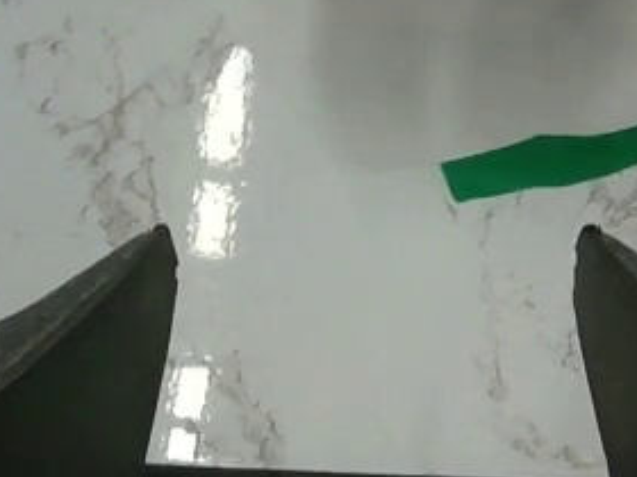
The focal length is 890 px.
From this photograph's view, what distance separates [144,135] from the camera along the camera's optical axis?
0.247 m

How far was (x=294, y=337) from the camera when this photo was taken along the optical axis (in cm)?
28.5

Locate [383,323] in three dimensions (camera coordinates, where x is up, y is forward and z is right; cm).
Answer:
(-2.6, 28.5, 2.1)

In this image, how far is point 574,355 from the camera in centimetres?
29.9

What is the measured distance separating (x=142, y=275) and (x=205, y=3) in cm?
11.8

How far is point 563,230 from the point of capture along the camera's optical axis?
27.4cm

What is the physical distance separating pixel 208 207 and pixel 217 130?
24 millimetres

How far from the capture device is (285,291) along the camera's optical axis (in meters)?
0.276

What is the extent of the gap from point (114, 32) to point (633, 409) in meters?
0.167

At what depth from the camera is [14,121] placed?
9.52 inches

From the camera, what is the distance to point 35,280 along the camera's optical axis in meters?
0.267

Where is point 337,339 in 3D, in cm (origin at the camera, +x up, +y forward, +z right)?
(-3.1, 28.7, 0.7)

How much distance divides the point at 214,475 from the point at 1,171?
0.130 meters

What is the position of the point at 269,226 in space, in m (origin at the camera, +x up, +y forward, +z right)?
(0.004, 0.264, -0.014)

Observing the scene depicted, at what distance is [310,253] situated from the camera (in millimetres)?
270

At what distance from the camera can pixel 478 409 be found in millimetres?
307

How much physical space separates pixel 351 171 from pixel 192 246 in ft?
0.169

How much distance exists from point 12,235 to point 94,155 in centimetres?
3.4
